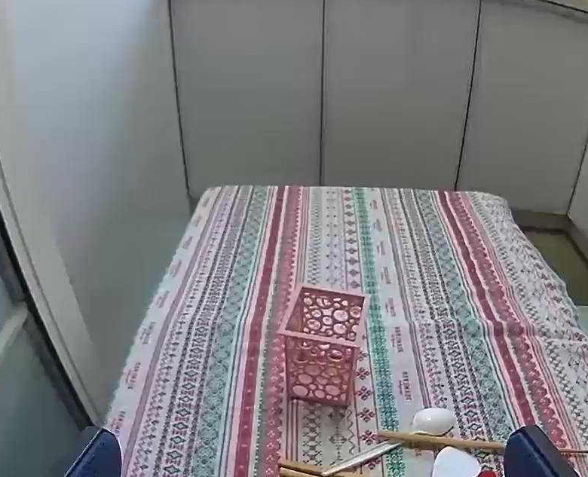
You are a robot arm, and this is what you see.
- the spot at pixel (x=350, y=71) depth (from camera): 46.2 inches
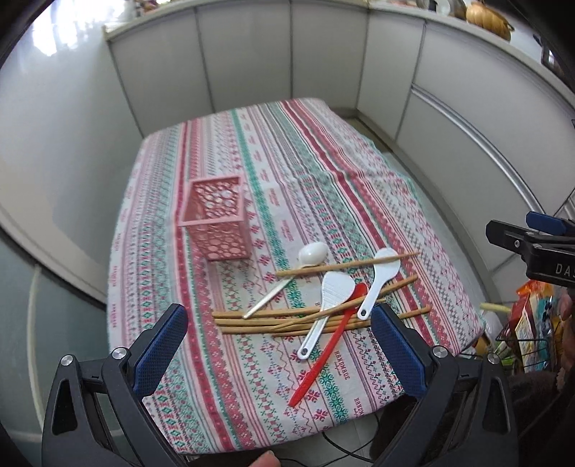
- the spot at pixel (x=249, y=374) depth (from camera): 9.3 inches
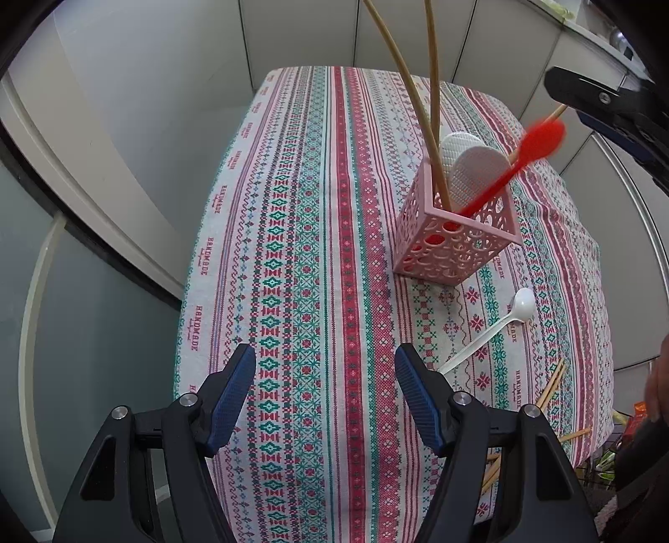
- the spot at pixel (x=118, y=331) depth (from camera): 8.0 inches
